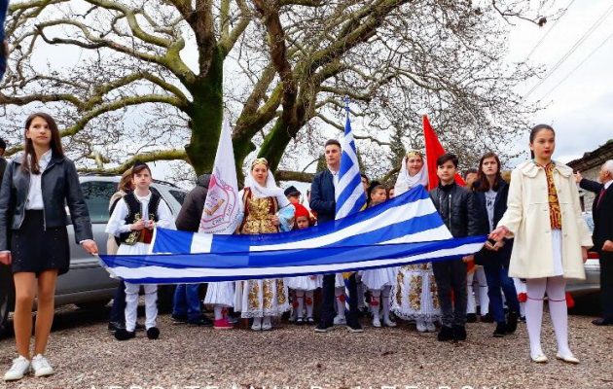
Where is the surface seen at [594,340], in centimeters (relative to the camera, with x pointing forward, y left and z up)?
(569, -303, -154)

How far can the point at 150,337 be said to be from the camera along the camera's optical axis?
19.8 feet

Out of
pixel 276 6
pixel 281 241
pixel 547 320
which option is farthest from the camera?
pixel 276 6

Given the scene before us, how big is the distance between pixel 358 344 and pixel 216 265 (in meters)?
1.77

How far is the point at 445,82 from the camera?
37.3 ft

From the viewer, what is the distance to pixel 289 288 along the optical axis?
7285mm

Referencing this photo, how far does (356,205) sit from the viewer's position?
6.50 metres

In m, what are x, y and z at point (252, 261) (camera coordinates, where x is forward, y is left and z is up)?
(4.65, 0.46, -0.57)

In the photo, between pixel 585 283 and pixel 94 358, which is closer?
pixel 94 358

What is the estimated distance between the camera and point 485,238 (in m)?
4.68

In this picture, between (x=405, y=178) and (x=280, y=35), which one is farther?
(x=280, y=35)

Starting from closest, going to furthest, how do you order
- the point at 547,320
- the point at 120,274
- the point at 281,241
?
the point at 120,274 → the point at 281,241 → the point at 547,320

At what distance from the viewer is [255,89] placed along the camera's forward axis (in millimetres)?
14859

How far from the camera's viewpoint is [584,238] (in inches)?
184

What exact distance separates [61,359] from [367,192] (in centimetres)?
442

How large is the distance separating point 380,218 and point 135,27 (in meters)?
11.3

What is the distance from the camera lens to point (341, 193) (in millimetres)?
6516

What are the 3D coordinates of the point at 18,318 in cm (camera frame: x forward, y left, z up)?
(449, 239, -103)

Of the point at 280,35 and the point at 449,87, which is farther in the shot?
the point at 449,87

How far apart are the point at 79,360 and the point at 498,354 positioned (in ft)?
12.7

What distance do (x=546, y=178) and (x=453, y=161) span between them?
4.19 ft

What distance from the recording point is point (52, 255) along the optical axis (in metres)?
4.57

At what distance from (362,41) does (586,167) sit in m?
19.5
